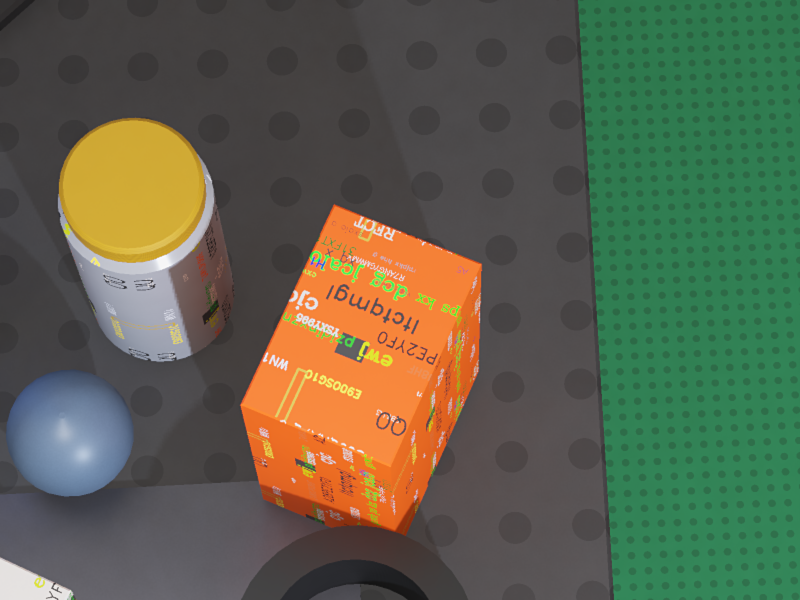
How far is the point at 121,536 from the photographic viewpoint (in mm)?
1343

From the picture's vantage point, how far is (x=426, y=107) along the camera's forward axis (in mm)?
1409

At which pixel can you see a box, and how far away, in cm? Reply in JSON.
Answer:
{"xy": [364, 375], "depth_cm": 120.4}

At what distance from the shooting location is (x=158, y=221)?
1.23 m

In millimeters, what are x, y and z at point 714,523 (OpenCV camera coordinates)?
(233, 166, 2203)

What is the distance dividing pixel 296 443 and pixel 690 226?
109.3 centimetres

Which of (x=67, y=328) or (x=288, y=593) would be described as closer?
(x=288, y=593)

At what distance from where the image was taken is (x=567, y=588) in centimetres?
133.5

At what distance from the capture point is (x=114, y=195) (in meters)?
1.24

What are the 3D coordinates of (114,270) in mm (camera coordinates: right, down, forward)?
(-120, -12, 1247)

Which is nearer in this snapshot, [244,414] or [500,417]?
[244,414]

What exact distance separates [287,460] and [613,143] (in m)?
1.08

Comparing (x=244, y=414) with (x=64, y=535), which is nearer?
(x=244, y=414)

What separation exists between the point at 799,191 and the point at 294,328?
1.13 metres

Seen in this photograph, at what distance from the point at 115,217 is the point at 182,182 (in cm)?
3.1

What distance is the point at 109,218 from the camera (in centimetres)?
123.4

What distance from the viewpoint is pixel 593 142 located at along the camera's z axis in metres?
2.30

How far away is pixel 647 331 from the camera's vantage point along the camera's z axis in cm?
225.0
